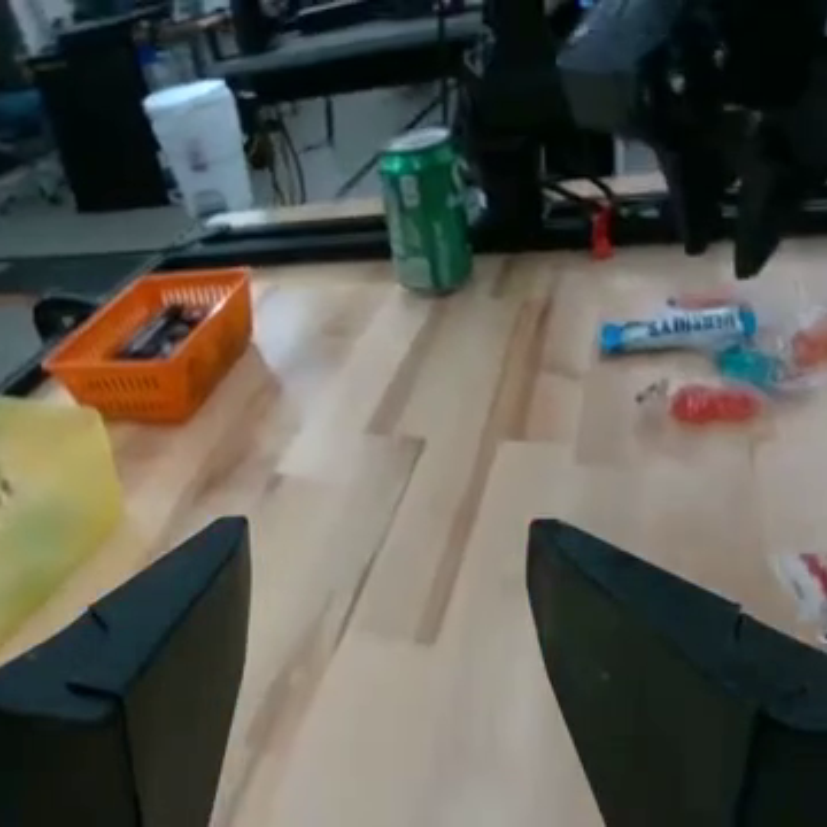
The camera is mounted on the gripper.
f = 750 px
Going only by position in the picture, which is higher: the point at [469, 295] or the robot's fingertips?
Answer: The point at [469, 295].
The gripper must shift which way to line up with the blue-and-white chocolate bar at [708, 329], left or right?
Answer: Right.
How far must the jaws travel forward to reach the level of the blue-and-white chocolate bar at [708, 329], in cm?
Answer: 36.7 centimetres.
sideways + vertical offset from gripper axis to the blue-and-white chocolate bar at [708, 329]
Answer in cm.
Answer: 23.3 centimetres right, 5.1 centimetres down.
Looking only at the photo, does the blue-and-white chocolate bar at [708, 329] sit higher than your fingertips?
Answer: Yes.
